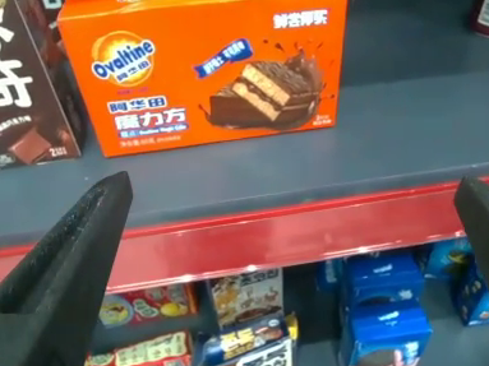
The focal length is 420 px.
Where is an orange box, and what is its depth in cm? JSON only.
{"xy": [203, 60], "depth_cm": 27.1}
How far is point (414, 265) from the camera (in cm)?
57.7
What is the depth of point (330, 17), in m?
0.27
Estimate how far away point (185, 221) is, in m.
0.27
